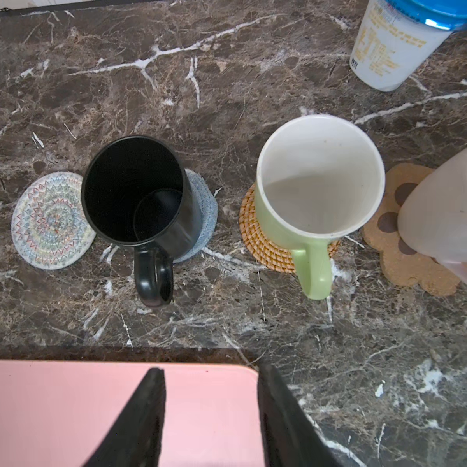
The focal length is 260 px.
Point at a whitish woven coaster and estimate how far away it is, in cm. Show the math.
Pixel: (50, 220)
Edges: (39, 177), (61, 268)
Size in pixels = √((61 − 39)² + (268 − 177)²) = 94 px
Physical size ≈ 10.7 cm
Depth = focal length × physical size ÷ size in pixels = 260 × 10.7 ÷ 94 = 29.6 cm
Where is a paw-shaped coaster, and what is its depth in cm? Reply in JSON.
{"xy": [393, 239], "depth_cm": 26.1}
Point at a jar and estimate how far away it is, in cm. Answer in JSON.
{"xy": [405, 41], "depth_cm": 23.8}
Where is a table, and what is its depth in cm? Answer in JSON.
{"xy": [242, 81], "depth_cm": 32.2}
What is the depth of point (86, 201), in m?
0.196
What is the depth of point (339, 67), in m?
0.313
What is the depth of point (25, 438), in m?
0.260
